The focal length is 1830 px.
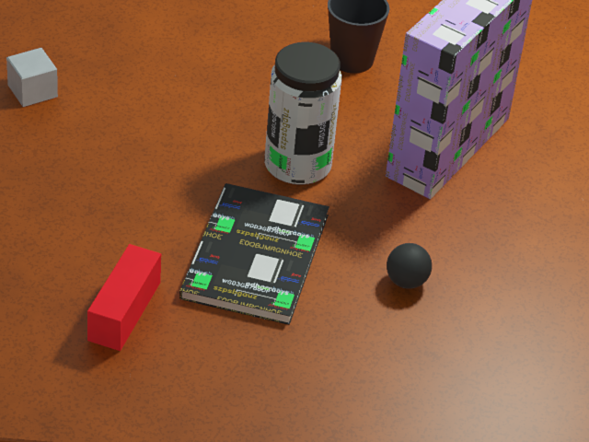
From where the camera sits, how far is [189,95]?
214.8cm

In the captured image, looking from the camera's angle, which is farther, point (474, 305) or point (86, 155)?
point (86, 155)

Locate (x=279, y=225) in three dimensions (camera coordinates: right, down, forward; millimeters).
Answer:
(-16, 4, 1980)

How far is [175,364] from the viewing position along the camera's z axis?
184.3 cm

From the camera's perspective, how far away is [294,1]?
7.528 ft

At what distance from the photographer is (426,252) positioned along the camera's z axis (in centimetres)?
192.5

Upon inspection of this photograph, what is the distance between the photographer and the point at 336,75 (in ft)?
6.437

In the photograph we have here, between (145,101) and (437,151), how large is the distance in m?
0.362

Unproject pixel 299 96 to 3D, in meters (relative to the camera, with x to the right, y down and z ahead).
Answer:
(0.005, -0.133, 1.955)

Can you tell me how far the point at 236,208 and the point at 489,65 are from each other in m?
0.319

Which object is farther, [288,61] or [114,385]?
[288,61]

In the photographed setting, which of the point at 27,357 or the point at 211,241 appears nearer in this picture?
the point at 27,357

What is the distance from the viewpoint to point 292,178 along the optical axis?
203.6 cm

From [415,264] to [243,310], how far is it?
0.186m

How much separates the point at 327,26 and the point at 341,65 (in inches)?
3.49

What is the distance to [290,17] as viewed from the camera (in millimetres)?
2269

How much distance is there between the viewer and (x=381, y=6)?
7.157 feet

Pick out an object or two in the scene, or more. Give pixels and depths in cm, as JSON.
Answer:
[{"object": "box", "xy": [454, 87], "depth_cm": 194.9}, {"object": "book", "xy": [255, 253], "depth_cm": 194.6}]
